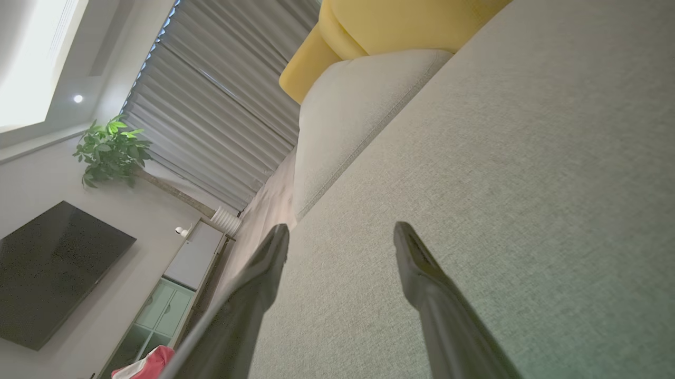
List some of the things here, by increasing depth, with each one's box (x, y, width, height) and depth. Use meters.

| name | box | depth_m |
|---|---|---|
| gray fabric sofa | [250, 0, 425, 379] | 0.170 |
| yellow cushion | [331, 0, 179, 55] | 0.877 |
| yellow cushion | [317, 0, 51, 60] | 1.643 |
| yellow cushion | [279, 26, 63, 78] | 2.504 |
| green potted plant | [73, 115, 143, 104] | 2.754 |
| gray curtain | [123, 0, 196, 210] | 3.460 |

